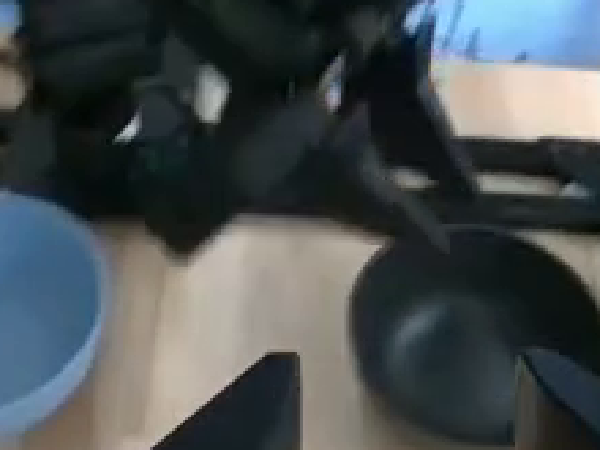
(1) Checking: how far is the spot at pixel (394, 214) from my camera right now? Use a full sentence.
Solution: The depth of the spot at pixel (394, 214) is 353 mm.
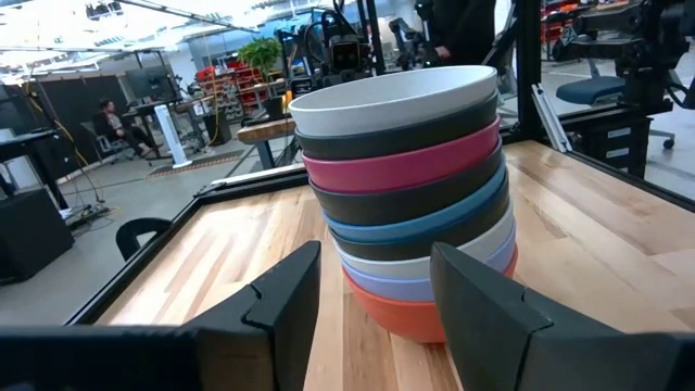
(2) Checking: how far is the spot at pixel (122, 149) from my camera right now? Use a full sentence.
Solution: The depth of the spot at pixel (122, 149) is 5345 mm.
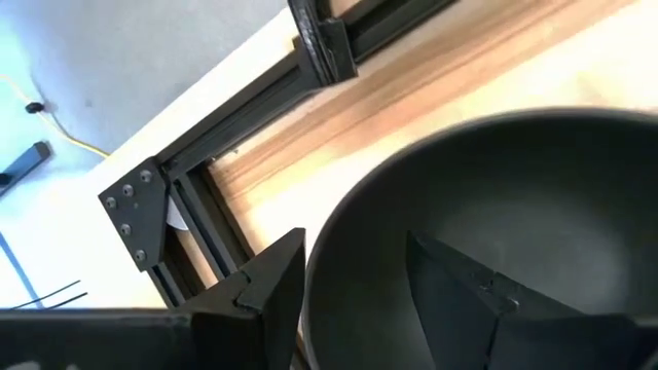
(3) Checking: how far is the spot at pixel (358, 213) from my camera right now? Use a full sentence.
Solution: The depth of the spot at pixel (358, 213) is 121 mm.
